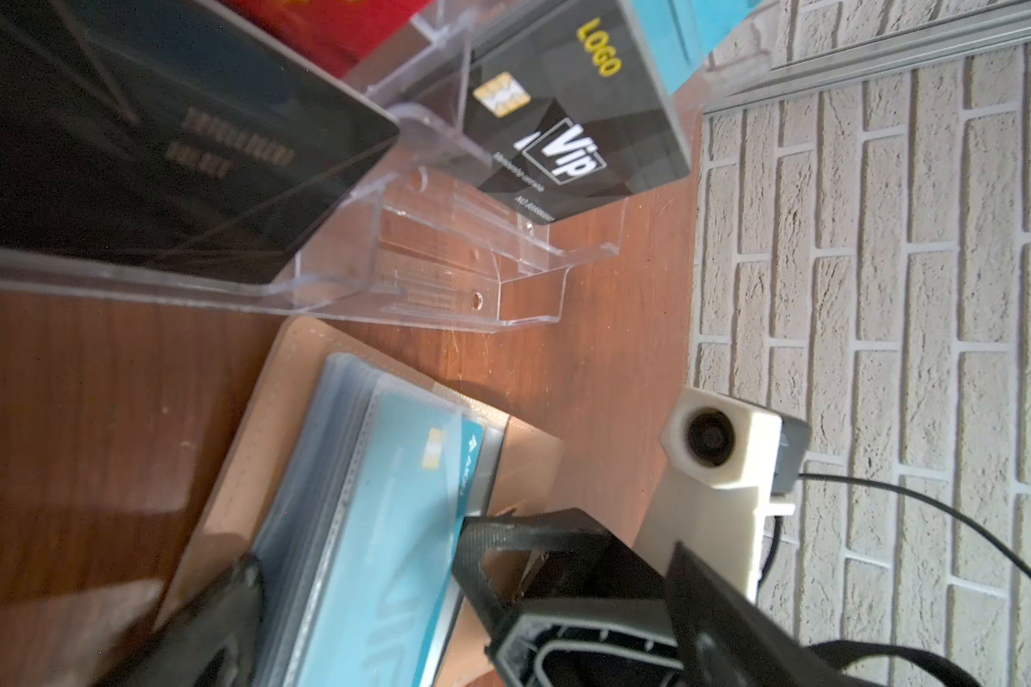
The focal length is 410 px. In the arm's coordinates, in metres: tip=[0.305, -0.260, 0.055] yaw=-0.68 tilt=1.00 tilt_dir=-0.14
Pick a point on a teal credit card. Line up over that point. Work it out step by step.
Teal credit card: pixel (377, 617)
Going straight down, the gripper lands at: (369, 532)
Error right in the image: about 0.003 m
Error up in the image: about -0.025 m
Image right, in the arm's axes = (cos(yaw), sin(yaw)) = (cos(-0.68), sin(-0.68)) = (0.778, -0.629)
Image up, in the arm's axes = (-sin(yaw), cos(yaw)) = (0.629, 0.778)
Move = error right * image right + error up * image up = 0.003 * (0.778, -0.629) + (-0.025) * (0.629, 0.778) = (-0.013, -0.021) m
New position = tip + move = (0.305, -0.260) + (-0.013, -0.021) = (0.292, -0.281) m
Distance to move = sqrt((-0.013)^2 + (-0.021)^2) = 0.025 m
Lined up before moving (within 0.02 m)? 0.025 >= 0.02, so no
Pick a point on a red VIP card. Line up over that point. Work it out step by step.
Red VIP card: pixel (332, 5)
Going straight down, the gripper lands at: (369, 532)
Error right in the image: about -0.033 m
Error up in the image: about 0.102 m
Image right, in the arm's axes = (cos(yaw), sin(yaw)) = (cos(-0.68), sin(-0.68)) = (0.778, -0.629)
Image up, in the arm's axes = (-sin(yaw), cos(yaw)) = (0.629, 0.778)
Move = error right * image right + error up * image up = -0.033 * (0.778, -0.629) + 0.102 * (0.629, 0.778) = (0.038, 0.100) m
New position = tip + move = (0.305, -0.260) + (0.038, 0.100) = (0.343, -0.160) m
Distance to move = sqrt(0.038^2 + 0.100^2) = 0.107 m
Lined up before moving (within 0.02 m)? 0.107 >= 0.02, so no
